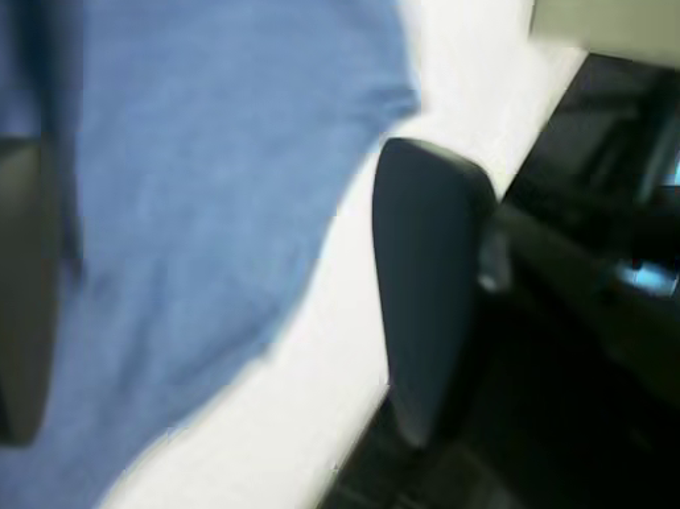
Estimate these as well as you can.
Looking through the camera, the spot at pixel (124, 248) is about twenty centimetres away.
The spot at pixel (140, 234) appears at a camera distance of twenty-one centimetres.
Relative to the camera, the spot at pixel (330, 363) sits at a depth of forty-three centimetres.
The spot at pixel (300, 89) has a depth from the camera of twenty-six centimetres.
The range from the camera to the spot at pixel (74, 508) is twenty-three centimetres.
